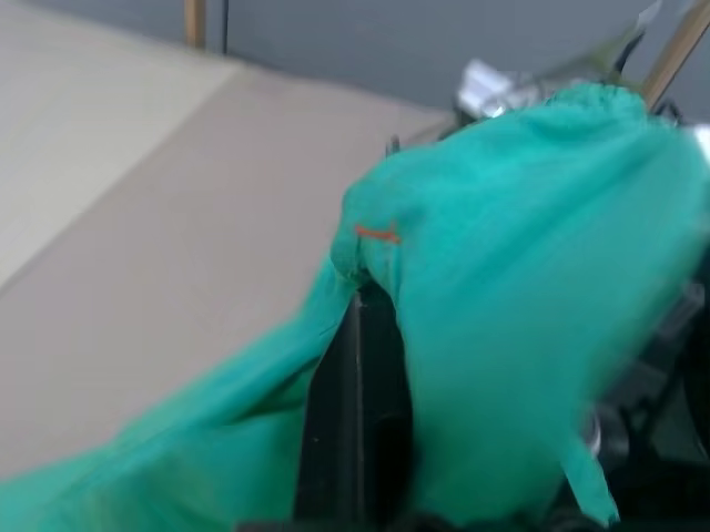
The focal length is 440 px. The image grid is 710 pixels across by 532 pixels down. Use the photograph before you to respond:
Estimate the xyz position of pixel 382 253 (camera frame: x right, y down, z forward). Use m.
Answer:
(0.006, -0.003, 0.086)

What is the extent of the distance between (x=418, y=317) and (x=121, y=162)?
0.464 metres

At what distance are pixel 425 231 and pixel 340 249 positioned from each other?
24 millimetres

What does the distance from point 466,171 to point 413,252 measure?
29 millimetres

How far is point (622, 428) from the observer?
0.411 m

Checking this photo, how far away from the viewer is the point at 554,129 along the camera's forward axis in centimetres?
10.7

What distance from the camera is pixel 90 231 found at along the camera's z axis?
14.00 inches

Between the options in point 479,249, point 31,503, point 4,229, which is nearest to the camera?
point 479,249

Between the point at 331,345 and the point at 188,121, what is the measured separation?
551mm

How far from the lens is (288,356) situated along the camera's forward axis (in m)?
0.098

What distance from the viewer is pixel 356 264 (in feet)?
0.309

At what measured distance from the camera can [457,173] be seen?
0.097m

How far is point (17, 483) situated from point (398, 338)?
0.775ft

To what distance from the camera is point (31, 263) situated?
0.316 m

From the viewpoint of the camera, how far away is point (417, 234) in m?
0.084

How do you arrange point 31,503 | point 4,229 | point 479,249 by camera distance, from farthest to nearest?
point 4,229 → point 31,503 → point 479,249

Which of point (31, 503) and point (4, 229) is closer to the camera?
point (31, 503)

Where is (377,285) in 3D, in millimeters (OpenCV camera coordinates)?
(5, 3, 82)

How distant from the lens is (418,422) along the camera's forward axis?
6.6cm

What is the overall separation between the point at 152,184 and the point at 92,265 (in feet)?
0.417

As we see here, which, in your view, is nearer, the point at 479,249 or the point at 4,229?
the point at 479,249

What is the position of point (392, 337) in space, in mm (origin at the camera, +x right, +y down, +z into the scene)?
(6, 11, 71)
